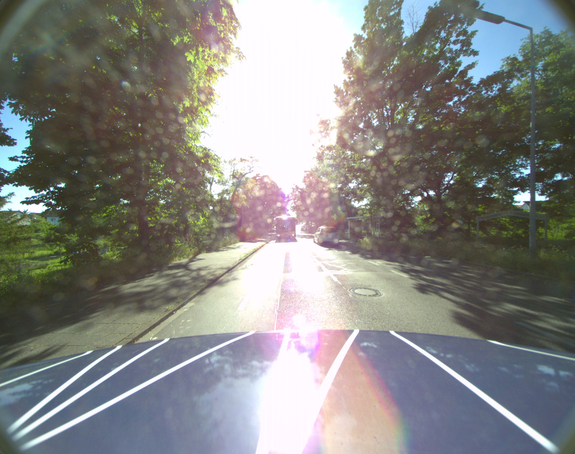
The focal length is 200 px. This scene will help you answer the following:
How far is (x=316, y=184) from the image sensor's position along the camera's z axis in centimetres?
2713

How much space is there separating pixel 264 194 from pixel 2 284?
129 feet

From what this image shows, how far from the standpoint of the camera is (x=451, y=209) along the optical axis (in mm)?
20825

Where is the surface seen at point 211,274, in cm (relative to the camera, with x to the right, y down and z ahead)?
(-275, 160, 719)

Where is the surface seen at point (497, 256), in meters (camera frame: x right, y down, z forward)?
(7.88, 1.03, 7.62)

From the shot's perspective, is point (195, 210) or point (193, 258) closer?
point (193, 258)

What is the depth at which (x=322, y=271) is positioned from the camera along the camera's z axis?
7620mm

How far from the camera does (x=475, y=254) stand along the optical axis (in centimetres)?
853

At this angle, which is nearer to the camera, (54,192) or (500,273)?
(500,273)

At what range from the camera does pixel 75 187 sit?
7656 millimetres

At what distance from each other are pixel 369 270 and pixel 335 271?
54.5 inches

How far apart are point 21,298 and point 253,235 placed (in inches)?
1013

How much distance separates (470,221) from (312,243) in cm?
1808

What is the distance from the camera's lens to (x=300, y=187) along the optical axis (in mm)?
48153

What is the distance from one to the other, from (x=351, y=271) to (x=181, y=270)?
6.44 m

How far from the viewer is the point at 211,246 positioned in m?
13.5

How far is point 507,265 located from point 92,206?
14091mm

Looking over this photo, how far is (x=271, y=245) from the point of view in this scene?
59.8ft

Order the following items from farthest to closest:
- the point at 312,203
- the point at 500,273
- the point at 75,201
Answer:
the point at 312,203 → the point at 75,201 → the point at 500,273

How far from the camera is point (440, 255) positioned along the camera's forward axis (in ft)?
31.4

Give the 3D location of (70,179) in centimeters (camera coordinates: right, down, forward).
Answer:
(-828, -188, 767)

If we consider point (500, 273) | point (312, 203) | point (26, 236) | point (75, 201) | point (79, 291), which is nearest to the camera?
point (79, 291)

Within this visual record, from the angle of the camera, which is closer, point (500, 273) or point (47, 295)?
point (47, 295)
